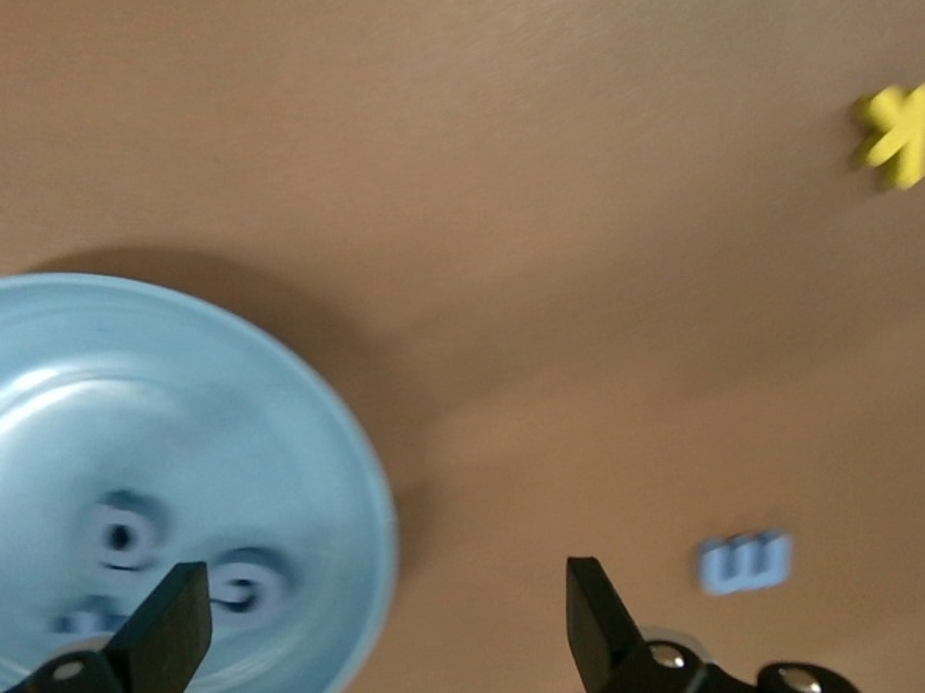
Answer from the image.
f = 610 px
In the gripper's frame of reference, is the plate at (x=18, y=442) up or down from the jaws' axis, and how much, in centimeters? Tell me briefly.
Should be 2.0 centimeters up.
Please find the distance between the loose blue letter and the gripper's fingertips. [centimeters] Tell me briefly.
About 17.8 centimeters straight-line.
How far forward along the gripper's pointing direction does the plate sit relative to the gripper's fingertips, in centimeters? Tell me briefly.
5.4 centimeters in the pointing direction.
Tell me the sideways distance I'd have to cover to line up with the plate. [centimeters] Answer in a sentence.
I'd say 13.5 centimeters to the left.
